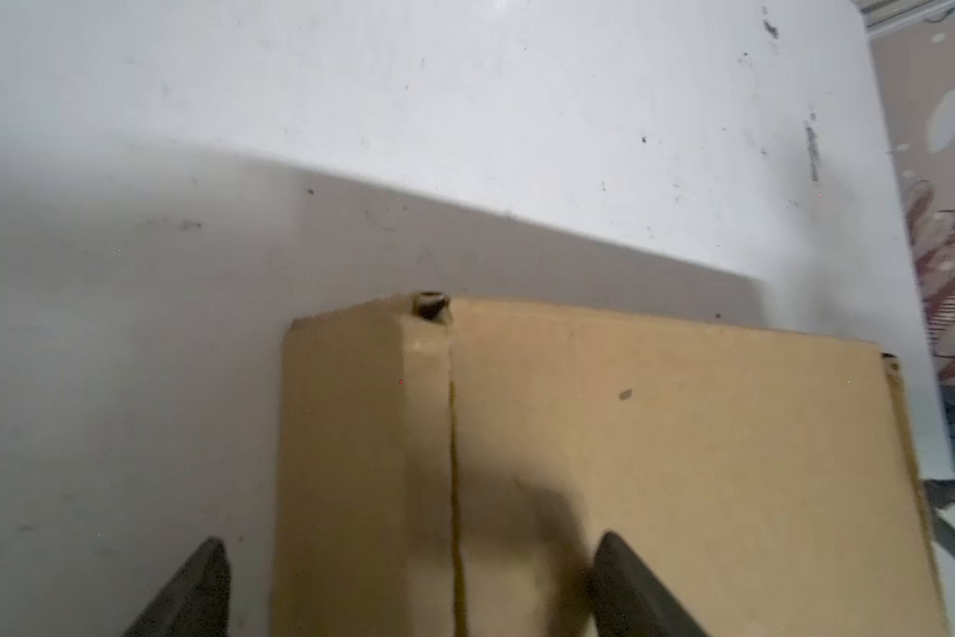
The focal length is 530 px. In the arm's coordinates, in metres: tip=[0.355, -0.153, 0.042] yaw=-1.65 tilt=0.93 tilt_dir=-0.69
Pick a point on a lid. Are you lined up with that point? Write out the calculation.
Lid: at (673, 490)
Going straight down, the gripper lands at: (401, 562)
Gap right in the image ≈ 0.063 m
Gap up in the image ≈ 0.008 m
Image right, in the arm's axes = (cos(yaw), sin(yaw)) = (cos(-1.65), sin(-1.65)) = (-0.079, -0.997)
Image up, in the arm's axes = (-sin(yaw), cos(yaw)) = (0.997, -0.079)
Move = gap right × image right + gap up × image up = 0.063 × (-0.079, -0.997) + 0.008 × (0.997, -0.079) = (0.003, -0.063) m
Target = tip + move = (0.355, -0.153) + (0.003, -0.063) = (0.358, -0.216) m
Distance to move = √(0.003² + (-0.063)²) = 0.063 m
Lined up (within 0.02 m)? 0.063 ≥ 0.02, so no
